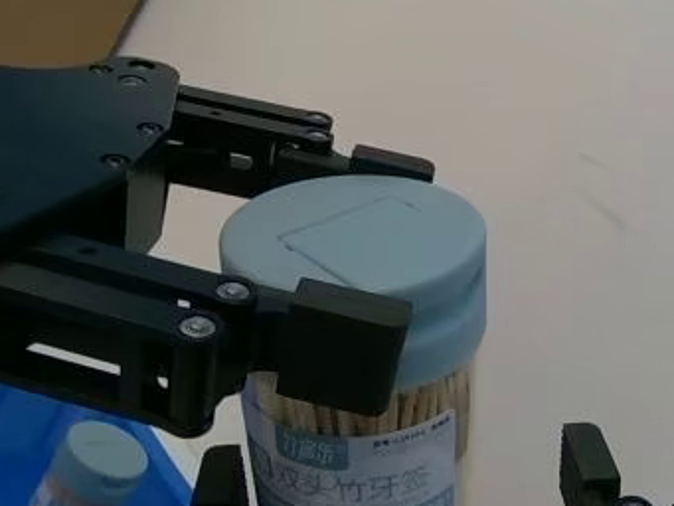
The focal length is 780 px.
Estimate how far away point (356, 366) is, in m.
0.138
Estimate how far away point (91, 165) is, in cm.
14.9
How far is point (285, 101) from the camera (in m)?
0.674
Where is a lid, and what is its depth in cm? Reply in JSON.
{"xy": [400, 238], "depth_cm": 14.0}
